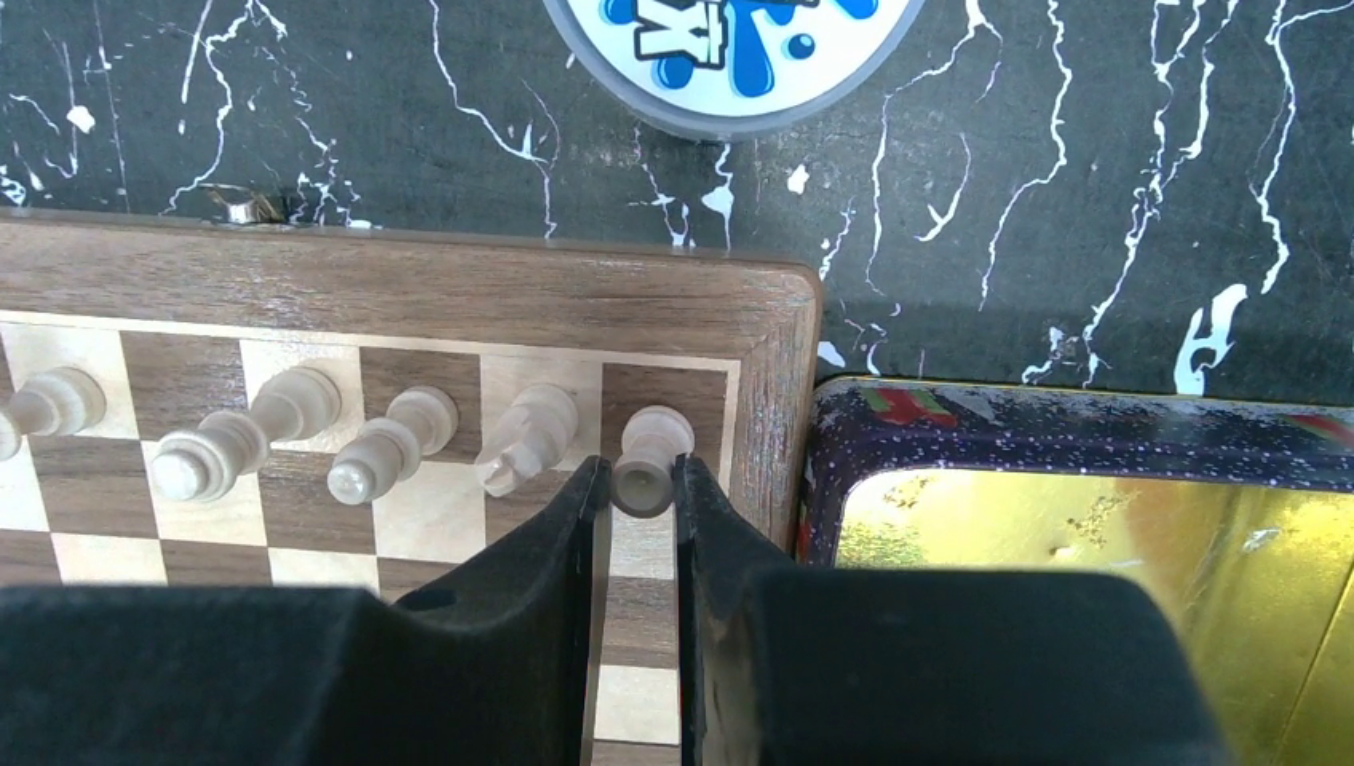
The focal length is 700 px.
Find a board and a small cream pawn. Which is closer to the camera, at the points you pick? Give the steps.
Board: at (176, 307), depth: about 17.0 cm
Small cream pawn: at (379, 461), depth: about 14.1 cm
Depths: 14.1 < 17.0
Answer: small cream pawn
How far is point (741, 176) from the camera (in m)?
0.180
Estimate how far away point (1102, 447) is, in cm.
15.1
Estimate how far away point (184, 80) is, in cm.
17.6
